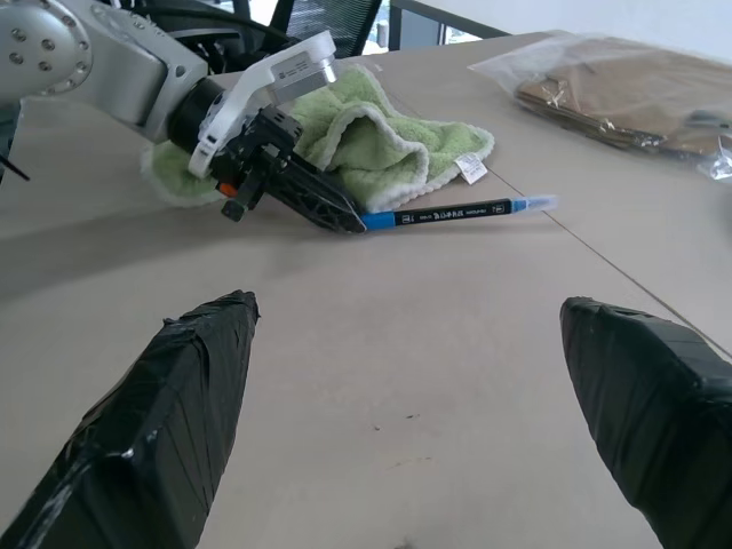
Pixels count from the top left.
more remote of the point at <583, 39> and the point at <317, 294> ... the point at <583, 39>
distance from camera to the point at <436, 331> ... 10.0 inches
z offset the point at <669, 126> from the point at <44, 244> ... 3.0 inches
